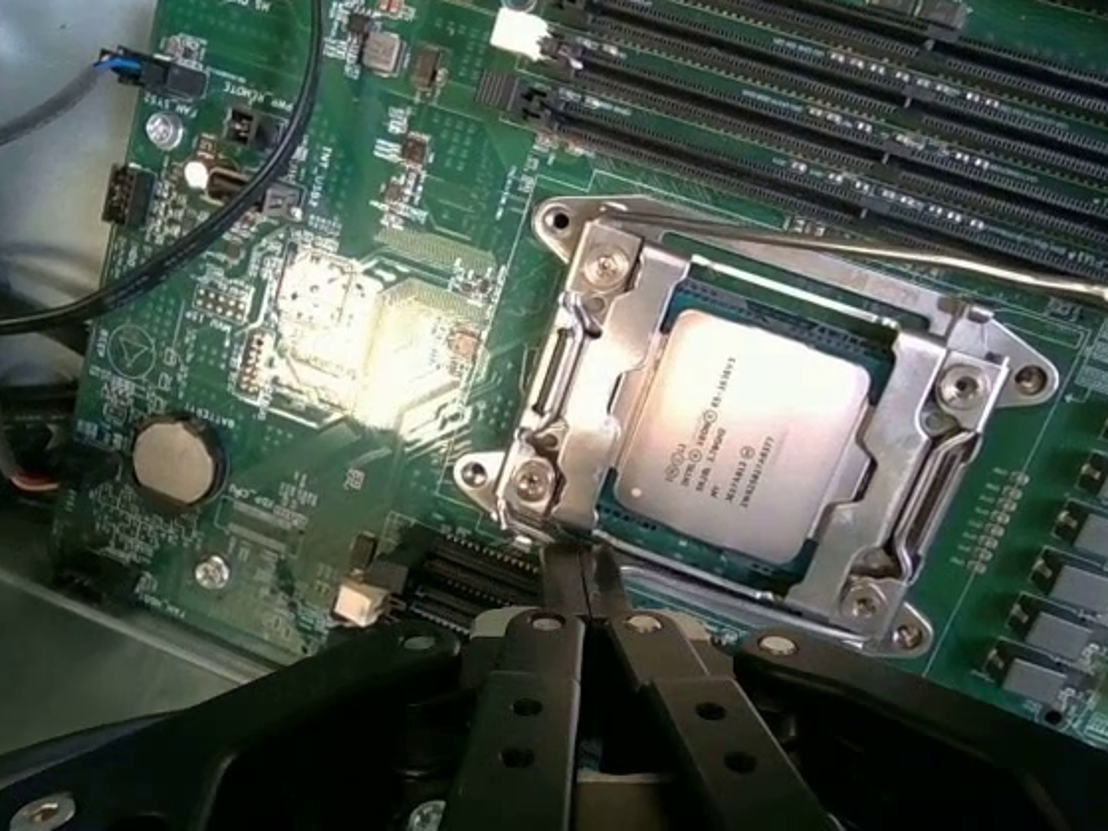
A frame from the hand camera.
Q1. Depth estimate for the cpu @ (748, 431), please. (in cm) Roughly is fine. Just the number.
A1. 15

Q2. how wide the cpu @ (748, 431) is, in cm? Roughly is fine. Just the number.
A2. 4

